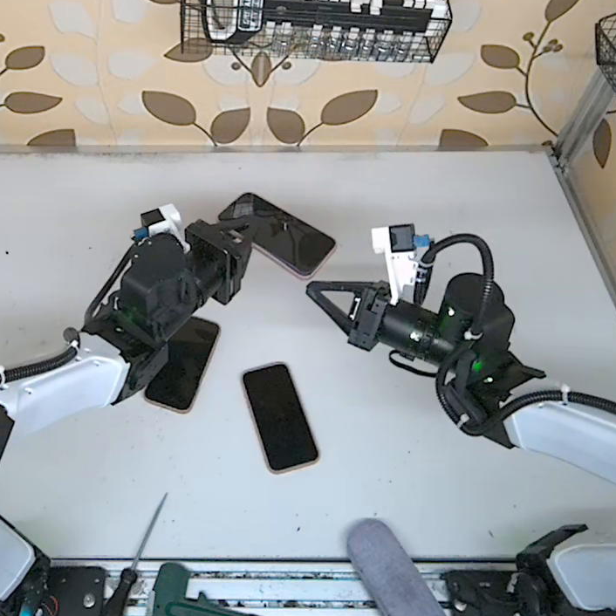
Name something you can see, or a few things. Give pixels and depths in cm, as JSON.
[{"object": "black socket set rail", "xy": [238, 5], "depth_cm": 85.1}, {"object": "grey oblong pouch", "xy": [397, 583], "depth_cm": 73.3}]
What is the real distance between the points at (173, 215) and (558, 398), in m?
0.463
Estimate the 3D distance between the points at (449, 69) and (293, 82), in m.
0.272
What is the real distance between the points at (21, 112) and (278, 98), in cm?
48.2
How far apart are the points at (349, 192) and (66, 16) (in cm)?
58.3
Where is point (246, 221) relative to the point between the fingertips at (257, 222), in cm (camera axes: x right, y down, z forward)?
-1.5, -0.1, -1.1
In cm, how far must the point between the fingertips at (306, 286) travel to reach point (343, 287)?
5.2
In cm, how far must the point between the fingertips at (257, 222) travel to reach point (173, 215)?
10.9
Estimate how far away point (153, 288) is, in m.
0.640
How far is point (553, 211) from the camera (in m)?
1.149
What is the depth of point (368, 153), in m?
1.212
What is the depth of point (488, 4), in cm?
102.3
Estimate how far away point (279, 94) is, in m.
1.169
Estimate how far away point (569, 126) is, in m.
1.199
